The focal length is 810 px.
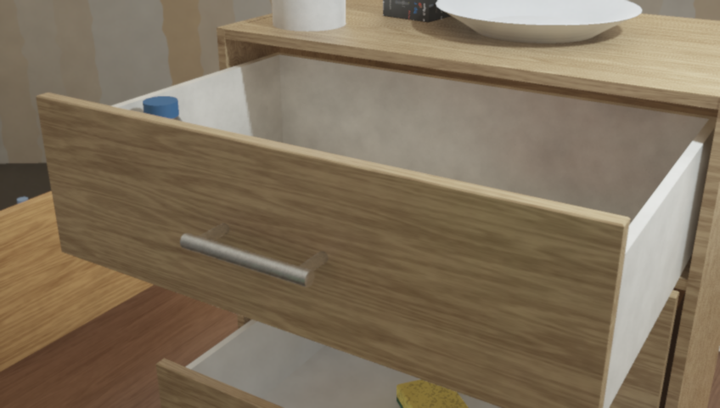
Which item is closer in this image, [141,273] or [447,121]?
[141,273]

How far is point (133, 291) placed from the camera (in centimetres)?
156.0

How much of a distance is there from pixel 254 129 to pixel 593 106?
1.173 feet

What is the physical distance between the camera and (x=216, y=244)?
0.54 m

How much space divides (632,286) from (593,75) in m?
0.23

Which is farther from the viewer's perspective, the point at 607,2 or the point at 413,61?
the point at 607,2

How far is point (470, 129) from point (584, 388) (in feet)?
1.22

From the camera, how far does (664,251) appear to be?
0.56m

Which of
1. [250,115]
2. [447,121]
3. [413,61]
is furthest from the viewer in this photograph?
[250,115]

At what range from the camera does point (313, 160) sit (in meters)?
0.52

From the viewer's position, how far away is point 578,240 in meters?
0.44

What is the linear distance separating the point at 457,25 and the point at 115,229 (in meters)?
0.41

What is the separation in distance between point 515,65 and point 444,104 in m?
0.13

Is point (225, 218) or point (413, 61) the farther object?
point (413, 61)

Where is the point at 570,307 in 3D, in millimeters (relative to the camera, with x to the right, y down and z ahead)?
(117, 57, 452)

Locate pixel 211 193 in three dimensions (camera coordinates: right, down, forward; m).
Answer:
(-0.105, -0.008, 0.575)

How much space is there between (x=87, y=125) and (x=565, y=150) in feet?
1.37

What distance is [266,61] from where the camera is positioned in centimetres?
86.9

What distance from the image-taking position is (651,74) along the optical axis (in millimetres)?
654

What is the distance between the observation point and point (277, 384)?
1025 mm

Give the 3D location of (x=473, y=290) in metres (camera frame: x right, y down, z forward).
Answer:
(0.067, 0.051, 0.483)

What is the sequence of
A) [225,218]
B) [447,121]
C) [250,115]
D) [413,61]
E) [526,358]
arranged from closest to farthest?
[526,358]
[225,218]
[413,61]
[447,121]
[250,115]

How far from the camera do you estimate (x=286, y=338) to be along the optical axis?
3.351 ft
